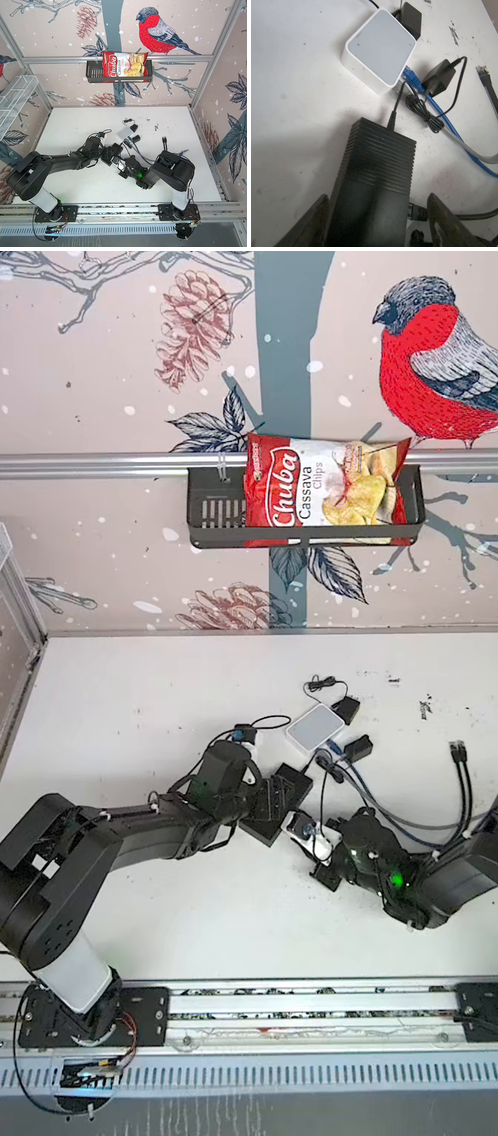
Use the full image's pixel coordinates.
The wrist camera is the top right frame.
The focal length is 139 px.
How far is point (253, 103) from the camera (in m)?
0.12
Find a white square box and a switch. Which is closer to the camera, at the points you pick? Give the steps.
White square box: pixel (379, 49), depth ≈ 16.6 cm
Switch: pixel (379, 154), depth ≈ 12.5 cm
Depths: 12.5 < 16.6
Closer: switch
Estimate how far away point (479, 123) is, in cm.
26.5
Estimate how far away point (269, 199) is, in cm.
10.4
